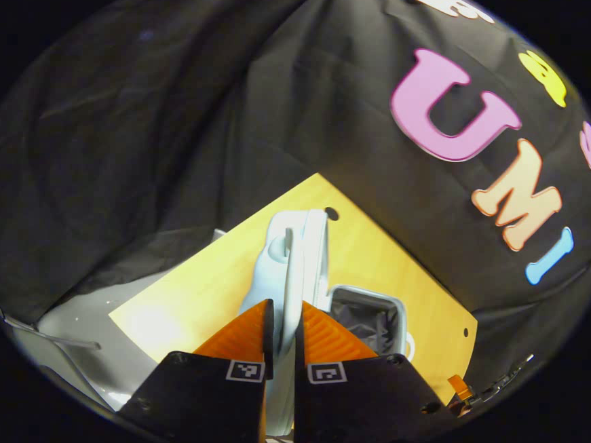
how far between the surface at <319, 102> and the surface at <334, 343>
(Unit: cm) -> 67.0
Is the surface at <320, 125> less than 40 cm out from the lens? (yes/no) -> no
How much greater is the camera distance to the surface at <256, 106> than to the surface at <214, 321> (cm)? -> 30.9
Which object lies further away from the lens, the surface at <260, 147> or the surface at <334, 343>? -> surface at <260, 147>
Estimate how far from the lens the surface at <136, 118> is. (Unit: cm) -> 36.9
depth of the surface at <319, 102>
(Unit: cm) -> 55.9
